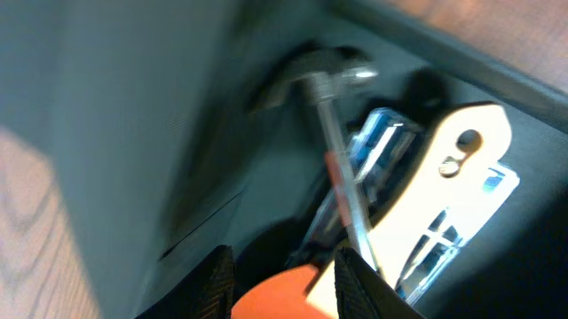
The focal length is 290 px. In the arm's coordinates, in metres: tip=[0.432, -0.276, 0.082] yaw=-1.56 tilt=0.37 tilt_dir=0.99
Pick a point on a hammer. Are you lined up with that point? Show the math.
Hammer: pixel (320, 81)
Going straight down, the gripper lands at: (326, 185)
Offset right in the picture ≈ 0.000 m
Offset up in the picture ≈ 0.059 m
Picture right, in the arm's axes = (cos(yaw), sin(yaw)) = (cos(-1.56), sin(-1.56)) = (0.011, -1.000)
Picture up, in the arm's axes = (-sin(yaw), cos(yaw)) = (1.000, 0.011)
Move = offset right × picture right + offset up × picture up = 0.000 × (0.011, -1.000) + 0.059 × (1.000, 0.011) = (0.059, 0.001) m
Goal = tip + move = (0.432, -0.276) + (0.059, 0.001) = (0.491, -0.275) m
Length of the move = √(0.059² + 0.001²) = 0.059 m
Lined up (within 0.02 m)? 0.059 ≥ 0.02, so no
